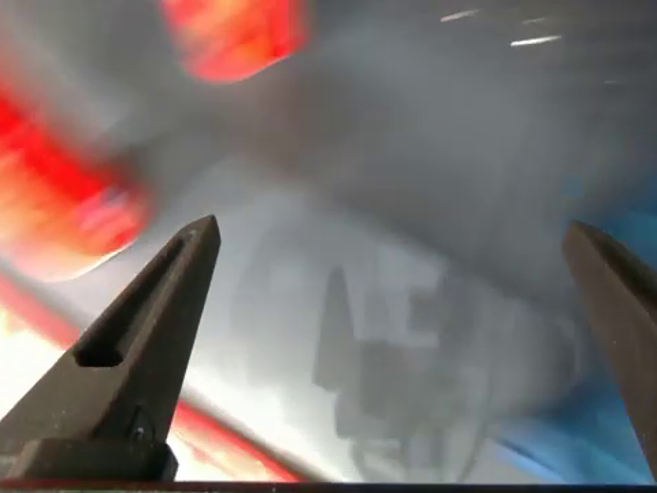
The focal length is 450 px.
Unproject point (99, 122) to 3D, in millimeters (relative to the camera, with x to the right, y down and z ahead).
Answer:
(-168, -92, 342)

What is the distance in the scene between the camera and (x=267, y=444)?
0.24 meters

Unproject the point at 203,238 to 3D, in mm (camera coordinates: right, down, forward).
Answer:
(-31, -2, 116)

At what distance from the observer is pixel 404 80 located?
1.158 ft

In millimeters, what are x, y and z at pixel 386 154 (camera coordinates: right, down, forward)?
(43, -68, 325)

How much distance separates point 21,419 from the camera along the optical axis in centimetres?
6.9

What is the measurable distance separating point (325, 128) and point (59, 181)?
17.6cm

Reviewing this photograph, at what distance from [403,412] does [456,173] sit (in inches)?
6.72

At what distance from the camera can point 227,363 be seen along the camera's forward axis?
0.26 m

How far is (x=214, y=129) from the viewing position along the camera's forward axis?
1.096 feet

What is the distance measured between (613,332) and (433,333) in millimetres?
176

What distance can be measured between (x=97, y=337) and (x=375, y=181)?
0.823 ft

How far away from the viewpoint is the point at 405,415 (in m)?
0.24

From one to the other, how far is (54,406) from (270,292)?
0.21 meters

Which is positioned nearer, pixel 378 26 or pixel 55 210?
pixel 55 210

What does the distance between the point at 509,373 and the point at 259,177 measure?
0.675 feet

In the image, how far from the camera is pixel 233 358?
0.26 meters

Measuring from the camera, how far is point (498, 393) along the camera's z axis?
0.820 feet

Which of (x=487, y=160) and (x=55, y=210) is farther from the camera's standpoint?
(x=487, y=160)

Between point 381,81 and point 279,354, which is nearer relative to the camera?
point 279,354

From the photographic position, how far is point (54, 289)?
0.29m
